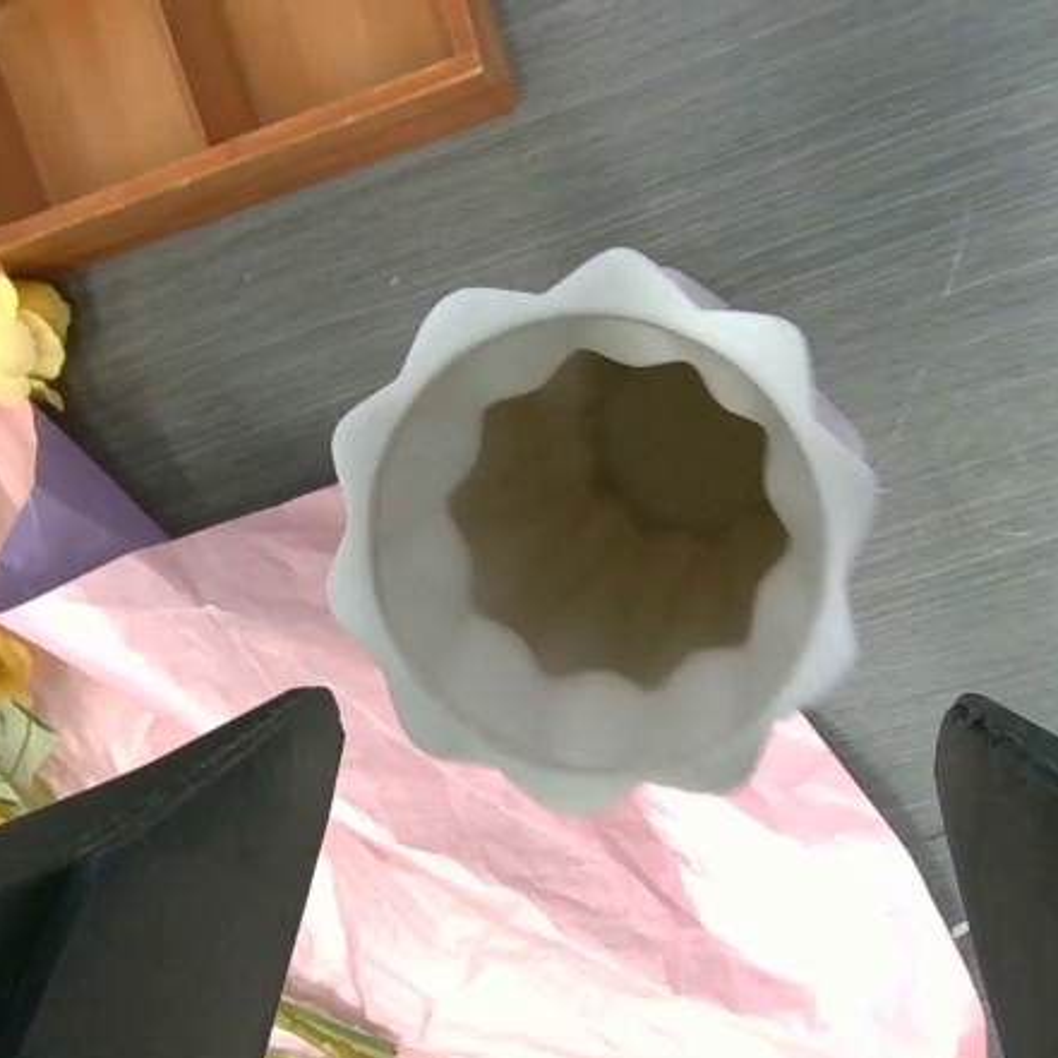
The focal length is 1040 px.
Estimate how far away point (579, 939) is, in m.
0.329
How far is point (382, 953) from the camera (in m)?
0.410
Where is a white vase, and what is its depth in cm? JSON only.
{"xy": [495, 457], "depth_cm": 14.9}
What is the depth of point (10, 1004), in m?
0.074
